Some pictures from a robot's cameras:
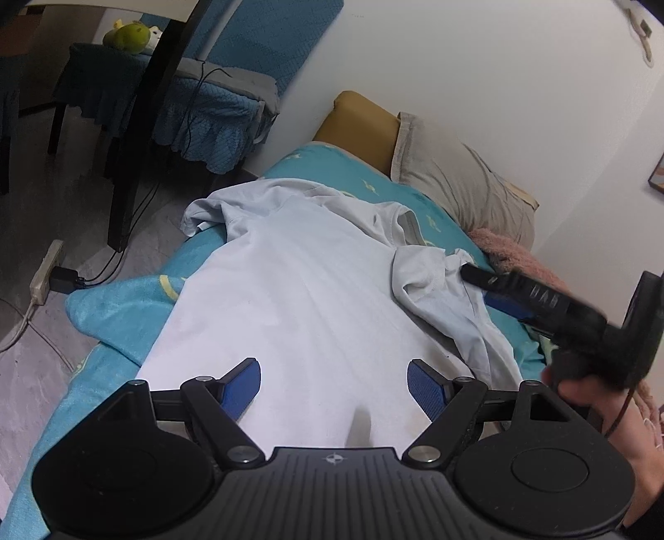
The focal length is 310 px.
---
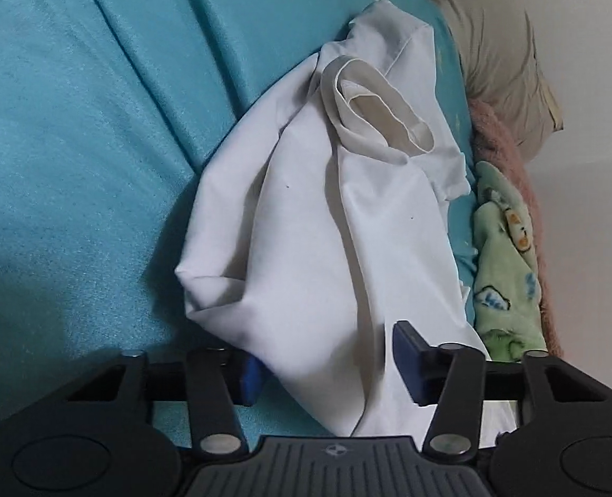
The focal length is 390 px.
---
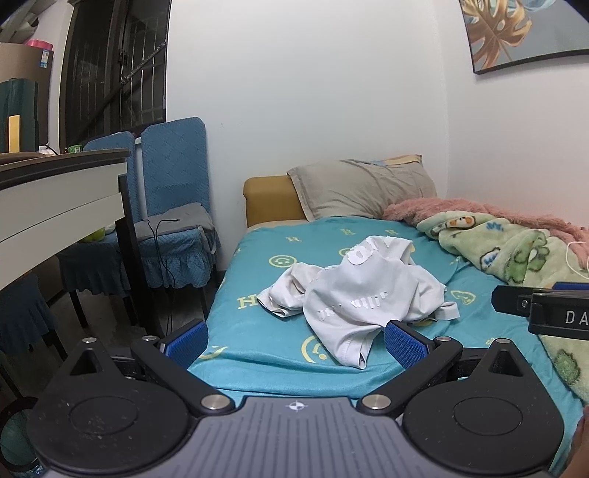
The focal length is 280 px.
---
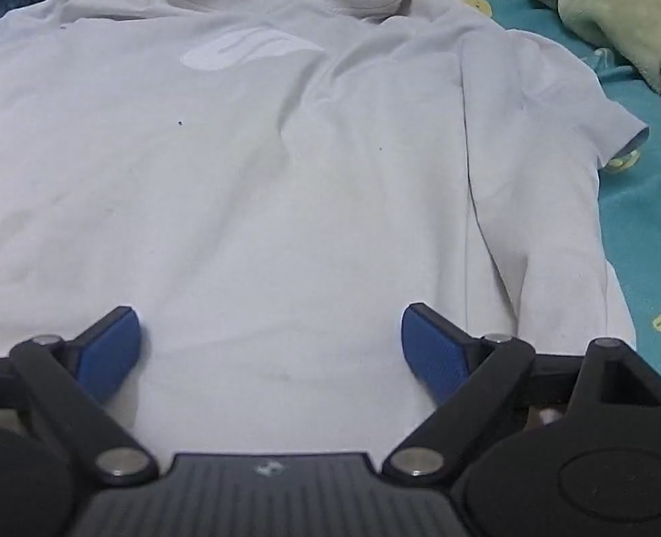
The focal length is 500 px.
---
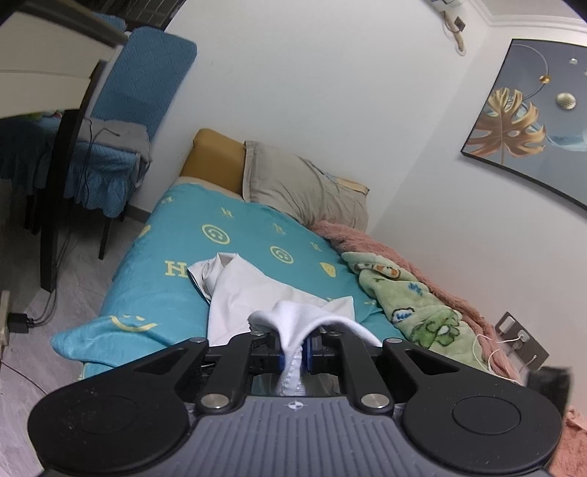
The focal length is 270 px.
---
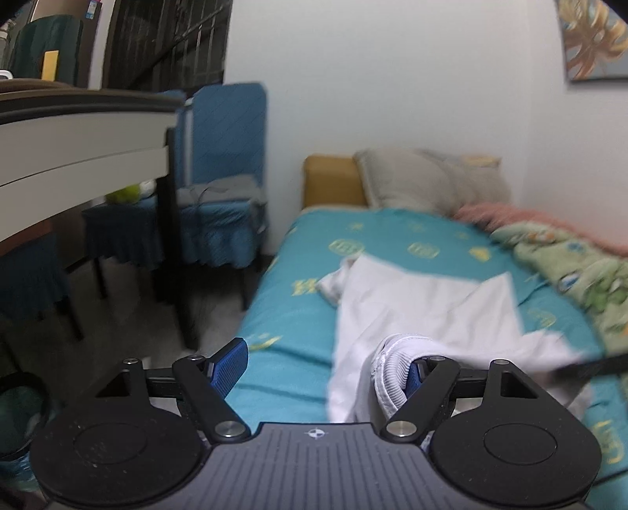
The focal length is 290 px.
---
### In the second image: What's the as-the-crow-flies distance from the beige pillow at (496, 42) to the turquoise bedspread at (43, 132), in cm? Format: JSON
{"answer_cm": 103.3}

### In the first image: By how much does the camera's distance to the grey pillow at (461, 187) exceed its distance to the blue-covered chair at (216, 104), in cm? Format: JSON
{"answer_cm": 24.8}

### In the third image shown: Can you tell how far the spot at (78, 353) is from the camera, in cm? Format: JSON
{"answer_cm": 6.8}

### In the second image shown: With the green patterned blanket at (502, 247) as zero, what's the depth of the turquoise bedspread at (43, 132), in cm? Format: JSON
{"answer_cm": -59.4}

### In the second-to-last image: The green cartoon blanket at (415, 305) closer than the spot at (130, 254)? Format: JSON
{"answer": false}

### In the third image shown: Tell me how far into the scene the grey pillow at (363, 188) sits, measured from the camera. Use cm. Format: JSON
{"answer_cm": 113.7}

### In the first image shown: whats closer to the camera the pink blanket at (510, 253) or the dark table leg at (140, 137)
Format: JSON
{"answer": "dark table leg"}

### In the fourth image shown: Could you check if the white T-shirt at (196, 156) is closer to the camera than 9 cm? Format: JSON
{"answer": false}

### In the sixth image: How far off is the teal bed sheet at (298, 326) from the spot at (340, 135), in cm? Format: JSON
{"answer_cm": 104.0}

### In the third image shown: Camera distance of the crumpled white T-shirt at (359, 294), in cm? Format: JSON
{"answer_cm": 41.1}

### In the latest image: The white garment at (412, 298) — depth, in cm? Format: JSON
{"answer_cm": 47.7}

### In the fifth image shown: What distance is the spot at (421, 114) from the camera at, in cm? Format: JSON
{"answer_cm": 132.3}

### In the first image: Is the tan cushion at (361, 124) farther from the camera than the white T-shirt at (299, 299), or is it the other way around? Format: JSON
{"answer": "tan cushion"}

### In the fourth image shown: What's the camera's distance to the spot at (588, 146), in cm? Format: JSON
{"answer_cm": 25.4}

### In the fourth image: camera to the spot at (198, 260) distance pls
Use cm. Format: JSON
{"answer_cm": 17.3}

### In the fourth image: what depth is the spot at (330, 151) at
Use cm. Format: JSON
{"answer_cm": 23.0}

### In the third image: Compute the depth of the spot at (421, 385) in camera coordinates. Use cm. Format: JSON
{"answer_cm": 6.6}

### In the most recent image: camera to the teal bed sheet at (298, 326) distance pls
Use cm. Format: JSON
{"answer_cm": 42.0}

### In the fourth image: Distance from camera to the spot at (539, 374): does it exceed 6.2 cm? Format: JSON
{"answer": true}

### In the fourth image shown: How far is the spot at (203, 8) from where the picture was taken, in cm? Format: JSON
{"answer_cm": 39.3}

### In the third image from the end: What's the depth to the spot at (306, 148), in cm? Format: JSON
{"answer_cm": 22.9}

